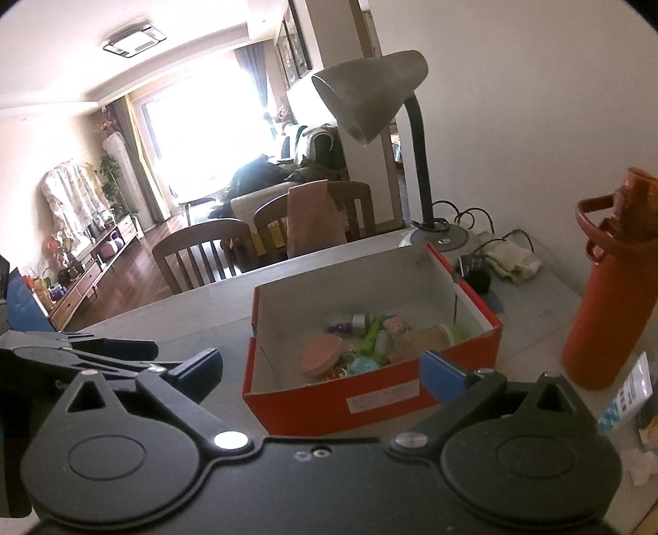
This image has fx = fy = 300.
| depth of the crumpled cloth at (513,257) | 0.490 m. |
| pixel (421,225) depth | 0.618 m. |
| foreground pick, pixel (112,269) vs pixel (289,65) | Pixel (289,65). |
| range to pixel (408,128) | 0.931 m. |
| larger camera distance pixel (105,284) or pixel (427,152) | Pixel (105,284). |
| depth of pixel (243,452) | 0.052 m. |
